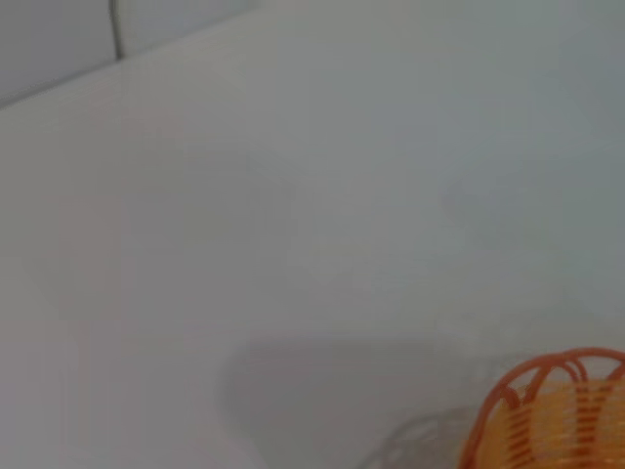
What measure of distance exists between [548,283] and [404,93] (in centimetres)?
15.7

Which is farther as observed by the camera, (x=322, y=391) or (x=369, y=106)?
(x=369, y=106)

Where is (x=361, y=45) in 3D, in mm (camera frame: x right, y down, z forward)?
(39, -133, 416)

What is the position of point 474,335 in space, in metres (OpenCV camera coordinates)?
(0.078, 0.046, 0.278)

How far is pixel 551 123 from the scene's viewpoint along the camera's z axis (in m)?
0.378

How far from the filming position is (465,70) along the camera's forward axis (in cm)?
40.6

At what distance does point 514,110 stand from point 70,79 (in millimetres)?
274

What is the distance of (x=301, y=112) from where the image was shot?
0.367 m

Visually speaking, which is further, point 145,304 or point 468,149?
point 468,149

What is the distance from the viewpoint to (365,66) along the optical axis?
0.401 m

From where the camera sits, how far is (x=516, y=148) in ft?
1.182

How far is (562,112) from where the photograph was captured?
385 millimetres

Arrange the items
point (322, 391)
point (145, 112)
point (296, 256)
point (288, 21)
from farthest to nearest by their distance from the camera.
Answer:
point (288, 21) > point (145, 112) > point (296, 256) > point (322, 391)

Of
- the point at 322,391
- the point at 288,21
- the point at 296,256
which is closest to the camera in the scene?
the point at 322,391

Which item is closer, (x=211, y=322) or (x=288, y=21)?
(x=211, y=322)

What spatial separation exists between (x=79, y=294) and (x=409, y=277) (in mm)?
157

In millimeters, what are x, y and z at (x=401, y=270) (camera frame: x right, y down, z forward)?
(48, 17, 297)

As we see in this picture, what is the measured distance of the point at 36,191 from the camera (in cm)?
31.2

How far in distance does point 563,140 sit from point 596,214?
60 millimetres

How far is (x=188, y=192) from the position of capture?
319 mm

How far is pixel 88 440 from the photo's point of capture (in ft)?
0.774

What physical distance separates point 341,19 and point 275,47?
0.200ft

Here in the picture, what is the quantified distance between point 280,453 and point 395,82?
0.829 ft
